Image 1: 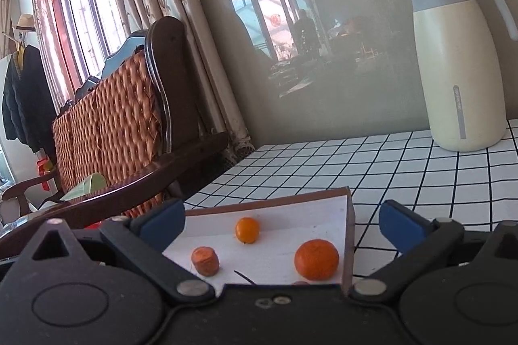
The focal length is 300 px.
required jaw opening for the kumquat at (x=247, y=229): 3 cm
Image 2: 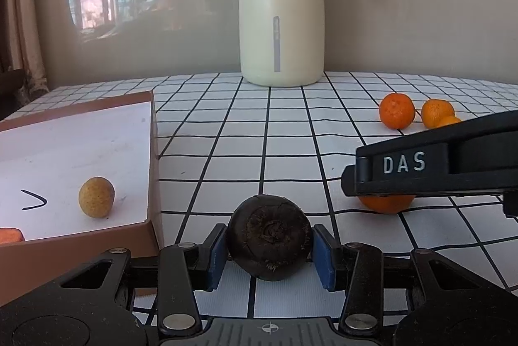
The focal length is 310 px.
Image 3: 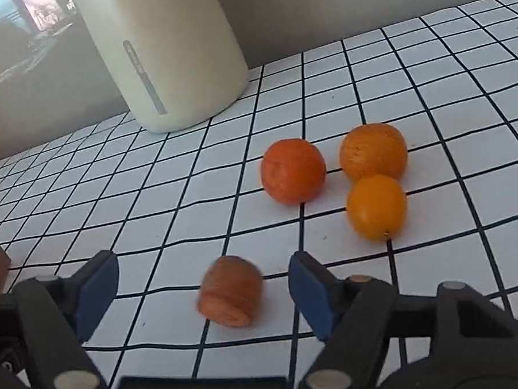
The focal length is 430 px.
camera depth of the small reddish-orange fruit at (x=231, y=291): 18 cm
